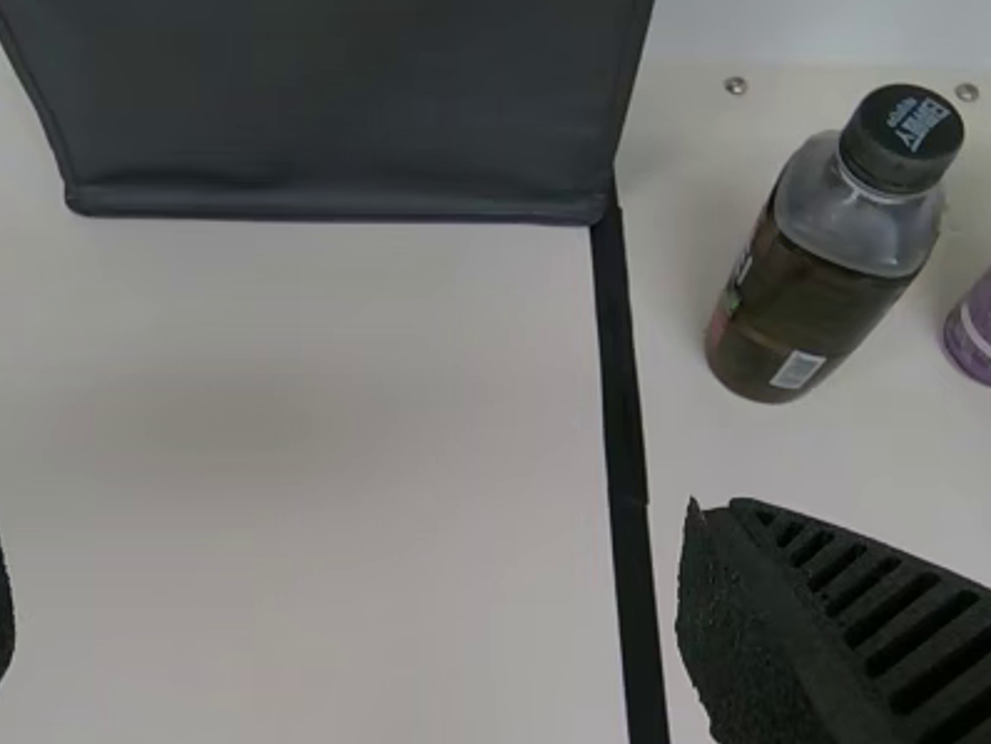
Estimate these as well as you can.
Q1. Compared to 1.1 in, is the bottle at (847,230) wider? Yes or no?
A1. yes

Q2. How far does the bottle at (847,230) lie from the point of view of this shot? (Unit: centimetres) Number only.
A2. 38.3

